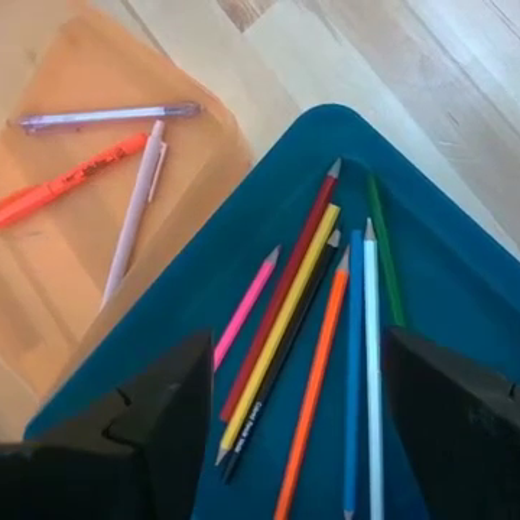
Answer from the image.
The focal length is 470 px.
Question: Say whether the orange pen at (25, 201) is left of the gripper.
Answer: Yes.

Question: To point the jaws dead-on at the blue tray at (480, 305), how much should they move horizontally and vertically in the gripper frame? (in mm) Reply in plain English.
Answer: The gripper should go 113 millimeters right and 54 millimeters down.

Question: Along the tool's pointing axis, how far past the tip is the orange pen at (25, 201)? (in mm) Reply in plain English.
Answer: It's 222 millimeters.

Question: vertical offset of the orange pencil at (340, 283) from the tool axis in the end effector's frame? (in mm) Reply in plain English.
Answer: It's 48 millimeters down.

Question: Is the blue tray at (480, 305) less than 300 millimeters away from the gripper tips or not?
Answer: Yes.

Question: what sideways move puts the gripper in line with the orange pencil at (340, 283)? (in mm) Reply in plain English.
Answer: My estimate is 39 millimeters right.

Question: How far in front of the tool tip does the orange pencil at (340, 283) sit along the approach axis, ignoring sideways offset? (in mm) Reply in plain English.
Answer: 147 millimeters in the pointing direction.

